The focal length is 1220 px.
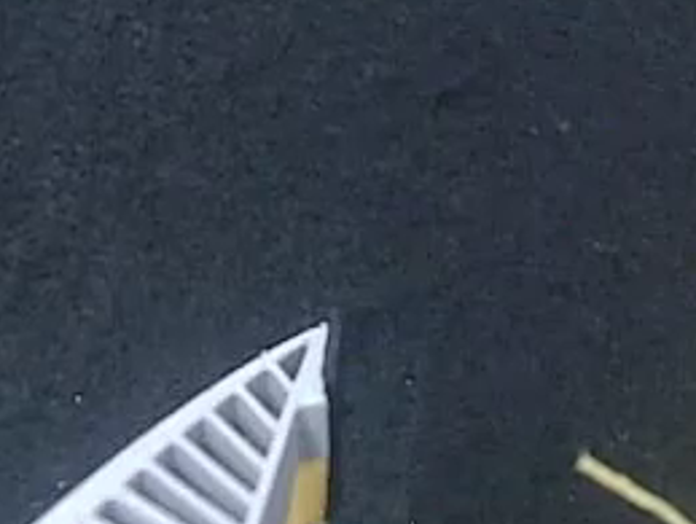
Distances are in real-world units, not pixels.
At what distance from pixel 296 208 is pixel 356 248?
13mm

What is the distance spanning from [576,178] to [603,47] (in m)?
0.037

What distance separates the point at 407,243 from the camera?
0.219 metres

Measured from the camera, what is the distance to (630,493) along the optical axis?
19.7cm

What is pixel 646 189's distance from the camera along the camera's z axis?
0.233m

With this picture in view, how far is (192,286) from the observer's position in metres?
0.209

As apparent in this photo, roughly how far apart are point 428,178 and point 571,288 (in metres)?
0.034

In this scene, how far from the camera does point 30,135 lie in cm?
22.2

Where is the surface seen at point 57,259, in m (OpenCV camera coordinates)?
(-0.047, -0.001, 0.209)

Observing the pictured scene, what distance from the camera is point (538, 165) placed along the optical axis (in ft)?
0.762

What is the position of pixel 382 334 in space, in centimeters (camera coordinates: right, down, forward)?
(0.6, 1.2, 20.8)

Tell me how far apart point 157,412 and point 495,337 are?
0.189ft

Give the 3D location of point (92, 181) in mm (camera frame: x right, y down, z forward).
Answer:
(-44, -14, 218)

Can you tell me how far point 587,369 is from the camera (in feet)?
0.685

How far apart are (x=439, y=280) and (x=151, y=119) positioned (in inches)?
2.38

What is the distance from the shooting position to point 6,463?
0.620 feet

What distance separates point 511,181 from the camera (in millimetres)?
229
